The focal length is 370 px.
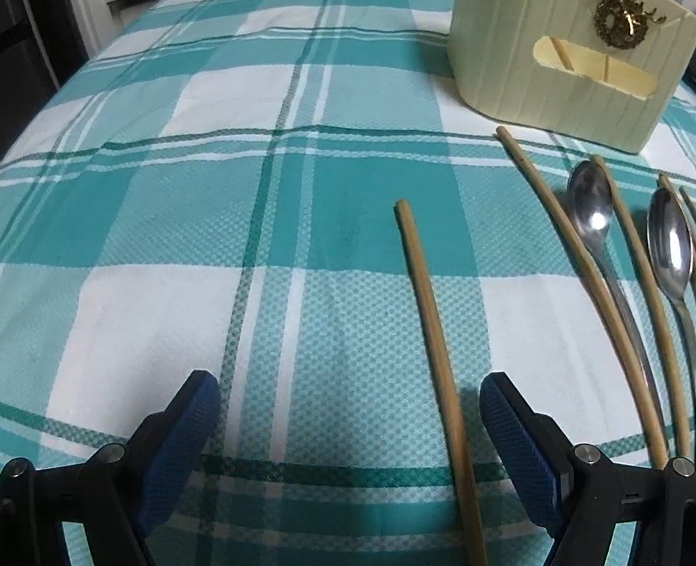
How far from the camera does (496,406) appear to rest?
0.102m

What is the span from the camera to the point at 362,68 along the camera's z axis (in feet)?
0.780

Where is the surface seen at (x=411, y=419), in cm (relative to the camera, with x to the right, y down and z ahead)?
(2.1, 4.5, 11.7)

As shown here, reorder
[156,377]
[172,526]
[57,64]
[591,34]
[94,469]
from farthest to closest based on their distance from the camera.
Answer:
[57,64] > [591,34] > [156,377] > [172,526] > [94,469]

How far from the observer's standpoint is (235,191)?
0.557 ft

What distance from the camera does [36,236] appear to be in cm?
15.6

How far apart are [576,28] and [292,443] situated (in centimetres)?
24.2

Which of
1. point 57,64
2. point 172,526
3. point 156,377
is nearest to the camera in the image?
point 172,526

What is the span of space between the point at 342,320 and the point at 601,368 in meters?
0.107

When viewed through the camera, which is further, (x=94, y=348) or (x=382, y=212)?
(x=382, y=212)

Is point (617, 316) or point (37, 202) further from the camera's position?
point (37, 202)

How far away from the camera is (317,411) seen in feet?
0.387

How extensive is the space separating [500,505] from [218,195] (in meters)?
0.175

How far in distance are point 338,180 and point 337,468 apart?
0.413 ft

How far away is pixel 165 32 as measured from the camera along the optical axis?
0.310 m

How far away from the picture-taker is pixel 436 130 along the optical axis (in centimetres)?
20.0

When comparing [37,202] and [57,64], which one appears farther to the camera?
[57,64]

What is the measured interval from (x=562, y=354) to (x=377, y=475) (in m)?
0.084

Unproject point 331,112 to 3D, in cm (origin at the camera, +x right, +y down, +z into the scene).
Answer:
(-1.0, -10.0, 20.5)

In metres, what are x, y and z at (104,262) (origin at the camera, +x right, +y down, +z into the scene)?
(-0.113, -0.009, 0.148)

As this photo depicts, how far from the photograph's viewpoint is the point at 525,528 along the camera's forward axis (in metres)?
0.095

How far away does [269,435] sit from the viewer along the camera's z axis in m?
0.113

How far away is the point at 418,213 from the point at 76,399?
16.6 cm
